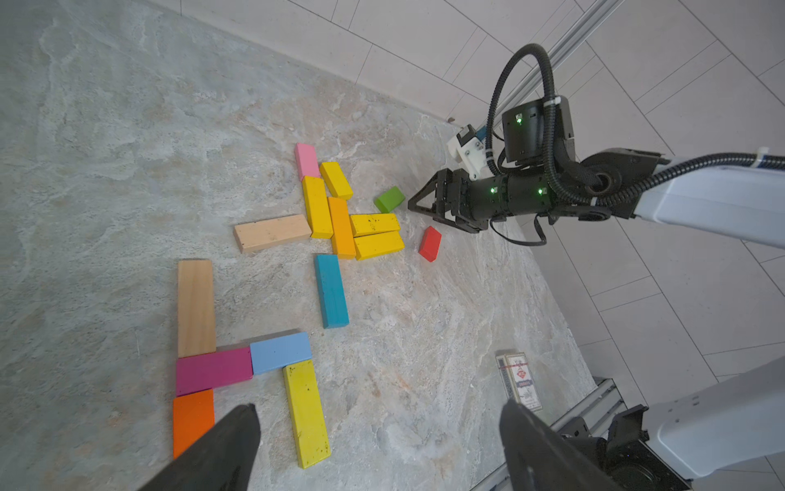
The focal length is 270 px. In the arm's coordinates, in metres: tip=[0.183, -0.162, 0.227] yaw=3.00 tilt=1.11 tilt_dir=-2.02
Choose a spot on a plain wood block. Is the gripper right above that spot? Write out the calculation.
Plain wood block: at (257, 236)
Spot straight below the gripper: (260, 431)
Offset right in the image ≈ -0.045 m
Offset up in the image ≈ 0.182 m
Image right, in the arm's axes = (cos(yaw), sin(yaw)) = (cos(3.00), sin(3.00)) = (-0.990, 0.141)
Image up, in the arm's axes = (-sin(yaw), cos(yaw)) = (-0.141, -0.990)
Move = offset right × image right + offset up × image up = -0.045 × (-0.990, 0.141) + 0.182 × (-0.141, -0.990) = (0.019, -0.187) m
Goal = tip + move = (0.183, -0.162) + (0.019, -0.187) = (0.202, -0.349) m
Distance to move = √(0.019² + (-0.187)²) = 0.188 m
Lined up (within 0.02 m)? 0.188 ≥ 0.02, so no
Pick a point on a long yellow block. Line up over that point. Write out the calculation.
Long yellow block: at (312, 442)
Spot straight below the gripper: (260, 431)
Offset right in the image ≈ 0.047 m
Offset up in the image ≈ -0.008 m
Image right, in the arm's axes = (cos(yaw), sin(yaw)) = (cos(3.00), sin(3.00)) = (-0.990, 0.141)
Image up, in the arm's axes = (-sin(yaw), cos(yaw)) = (-0.141, -0.990)
Move = offset right × image right + offset up × image up = 0.047 × (-0.990, 0.141) + (-0.008) × (-0.141, -0.990) = (-0.045, 0.015) m
Goal = tip + move = (0.183, -0.162) + (-0.045, 0.015) = (0.138, -0.147) m
Distance to move = √((-0.045)² + 0.015²) = 0.047 m
Lined up before moving (within 0.02 m)? 0.047 ≥ 0.02, so no
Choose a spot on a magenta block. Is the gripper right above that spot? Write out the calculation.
Magenta block: at (211, 370)
Spot straight below the gripper: (260, 431)
Offset right in the image ≈ -0.053 m
Offset up in the image ≈ 0.044 m
Image right, in the arm's axes = (cos(yaw), sin(yaw)) = (cos(3.00), sin(3.00)) = (-0.990, 0.141)
Image up, in the arm's axes = (-sin(yaw), cos(yaw)) = (-0.141, -0.990)
Move = offset right × image right + offset up × image up = -0.053 × (-0.990, 0.141) + 0.044 × (-0.141, -0.990) = (0.046, -0.051) m
Goal = tip + move = (0.183, -0.162) + (0.046, -0.051) = (0.229, -0.213) m
Distance to move = √(0.046² + (-0.051)²) = 0.069 m
Lined up (within 0.02 m)? 0.069 ≥ 0.02, so no
